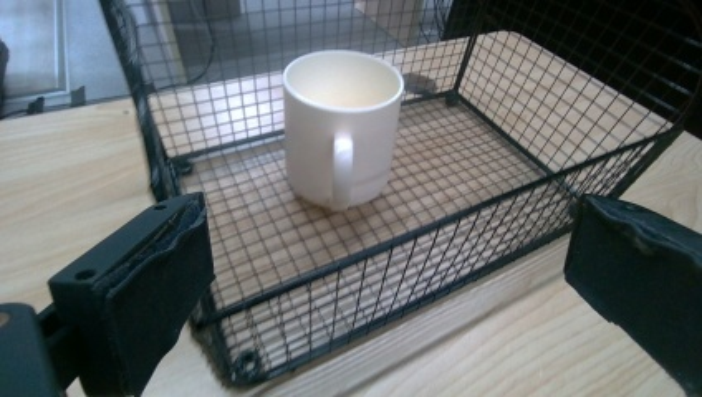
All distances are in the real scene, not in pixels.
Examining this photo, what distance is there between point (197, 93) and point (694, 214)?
0.510 metres

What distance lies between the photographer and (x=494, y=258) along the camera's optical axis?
27.9 centimetres

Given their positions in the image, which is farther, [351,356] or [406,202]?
[406,202]

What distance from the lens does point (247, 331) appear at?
8.76 inches

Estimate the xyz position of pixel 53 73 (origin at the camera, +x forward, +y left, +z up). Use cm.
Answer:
(145.7, 121.6, 51.3)

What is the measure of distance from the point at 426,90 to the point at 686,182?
283mm

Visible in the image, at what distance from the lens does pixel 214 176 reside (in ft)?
1.017

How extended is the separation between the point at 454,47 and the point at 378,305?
1.396 ft

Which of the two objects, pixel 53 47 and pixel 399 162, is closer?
pixel 399 162

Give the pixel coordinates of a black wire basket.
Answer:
(462, 240)

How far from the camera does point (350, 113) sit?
8.33 inches

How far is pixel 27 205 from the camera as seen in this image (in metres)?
0.276

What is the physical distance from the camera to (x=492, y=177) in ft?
1.111

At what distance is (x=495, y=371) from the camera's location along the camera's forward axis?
22.2cm

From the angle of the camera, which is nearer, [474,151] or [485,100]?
[474,151]

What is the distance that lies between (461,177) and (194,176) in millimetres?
238

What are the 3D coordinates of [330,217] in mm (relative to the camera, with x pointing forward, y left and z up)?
(291, 17, -15)

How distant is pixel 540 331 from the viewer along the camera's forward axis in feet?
0.792

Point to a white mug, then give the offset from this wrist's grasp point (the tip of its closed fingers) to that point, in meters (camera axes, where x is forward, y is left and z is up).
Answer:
[345, 124], offset (0.105, 0.013, 0.046)
